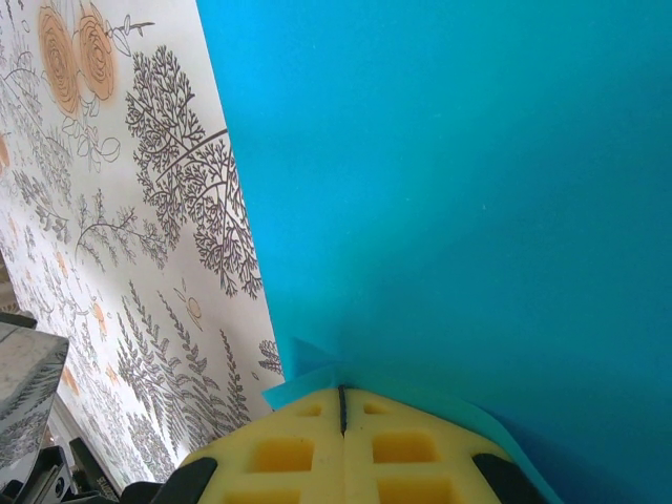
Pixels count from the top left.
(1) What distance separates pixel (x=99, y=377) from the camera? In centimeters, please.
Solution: Approximately 27.5 centimeters.
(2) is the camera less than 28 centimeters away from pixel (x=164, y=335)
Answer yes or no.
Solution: yes
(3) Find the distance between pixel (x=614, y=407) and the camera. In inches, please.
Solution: Approximately 2.2 inches.
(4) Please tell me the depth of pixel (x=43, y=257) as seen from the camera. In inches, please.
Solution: It's 11.6 inches away.
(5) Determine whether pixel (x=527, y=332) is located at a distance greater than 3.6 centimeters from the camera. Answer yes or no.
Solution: yes
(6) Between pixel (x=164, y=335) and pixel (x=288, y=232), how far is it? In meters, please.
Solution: Roughly 0.102 meters.
